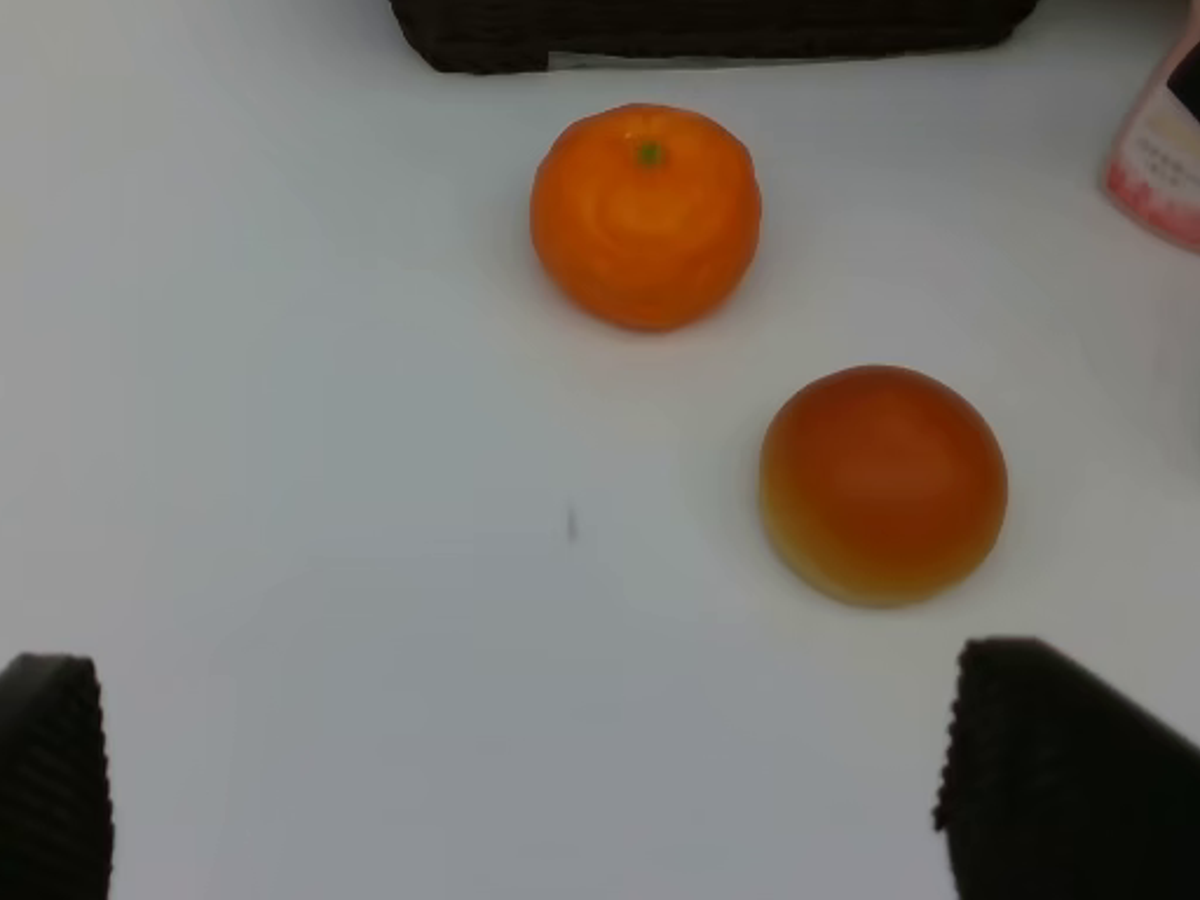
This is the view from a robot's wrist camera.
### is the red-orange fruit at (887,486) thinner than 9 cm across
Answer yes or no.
yes

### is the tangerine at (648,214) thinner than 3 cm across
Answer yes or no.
no

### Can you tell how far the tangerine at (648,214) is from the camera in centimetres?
41.1

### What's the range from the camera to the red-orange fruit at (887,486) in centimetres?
35.5

